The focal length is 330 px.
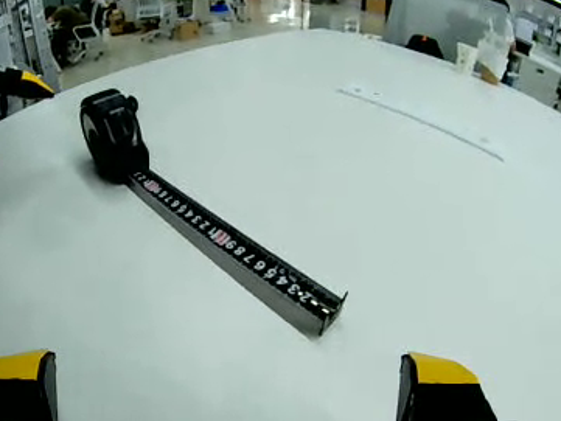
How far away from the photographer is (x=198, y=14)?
3.91 m

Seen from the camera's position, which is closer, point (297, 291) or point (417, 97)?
point (297, 291)

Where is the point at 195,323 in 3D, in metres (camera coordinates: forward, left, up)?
(0.195, 0.052, -0.073)

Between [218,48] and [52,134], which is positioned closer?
[52,134]

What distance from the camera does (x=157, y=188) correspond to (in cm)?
28.6

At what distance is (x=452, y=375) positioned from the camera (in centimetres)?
8.7

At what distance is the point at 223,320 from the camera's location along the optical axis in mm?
199

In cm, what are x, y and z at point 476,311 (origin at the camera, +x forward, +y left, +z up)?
(21.2, -15.2, -7.7)

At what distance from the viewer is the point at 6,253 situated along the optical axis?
216 millimetres

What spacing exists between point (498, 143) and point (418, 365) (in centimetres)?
48.5

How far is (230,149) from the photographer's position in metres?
0.36

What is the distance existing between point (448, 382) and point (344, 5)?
614.2 cm

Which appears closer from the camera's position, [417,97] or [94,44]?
[417,97]

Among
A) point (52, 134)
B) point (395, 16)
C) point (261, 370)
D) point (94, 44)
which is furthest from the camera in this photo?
point (94, 44)

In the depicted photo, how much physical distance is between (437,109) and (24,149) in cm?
66.7

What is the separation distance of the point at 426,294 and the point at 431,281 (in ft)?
0.04

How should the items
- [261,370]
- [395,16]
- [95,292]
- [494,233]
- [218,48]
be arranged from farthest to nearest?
1. [395,16]
2. [218,48]
3. [494,233]
4. [95,292]
5. [261,370]

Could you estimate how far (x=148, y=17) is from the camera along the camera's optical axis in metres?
3.61

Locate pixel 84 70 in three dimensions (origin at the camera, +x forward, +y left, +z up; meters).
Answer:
(2.806, 2.036, 1.496)

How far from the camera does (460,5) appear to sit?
32.90 inches

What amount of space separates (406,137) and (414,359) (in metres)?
0.37

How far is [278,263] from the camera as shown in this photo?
0.22m

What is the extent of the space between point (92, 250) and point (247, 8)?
543.4 cm
